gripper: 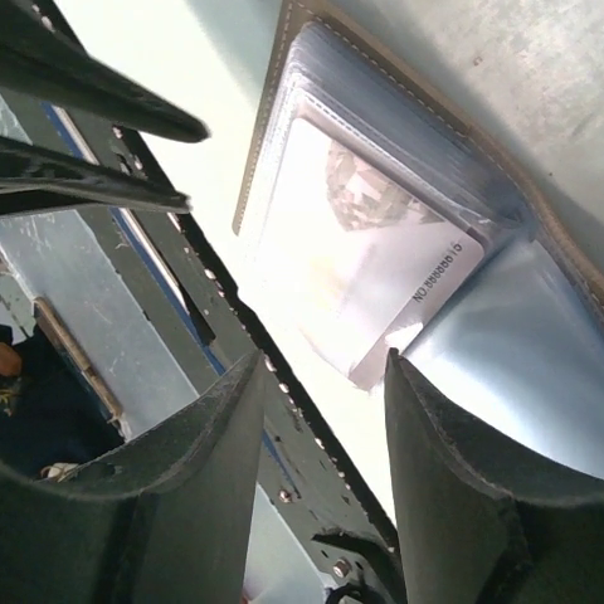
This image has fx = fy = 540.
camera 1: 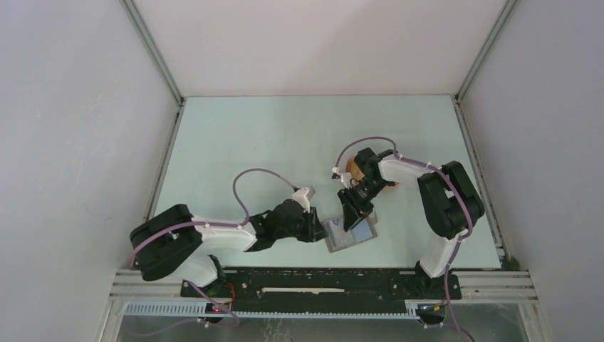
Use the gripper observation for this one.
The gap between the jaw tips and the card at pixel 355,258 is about 3 centimetres.
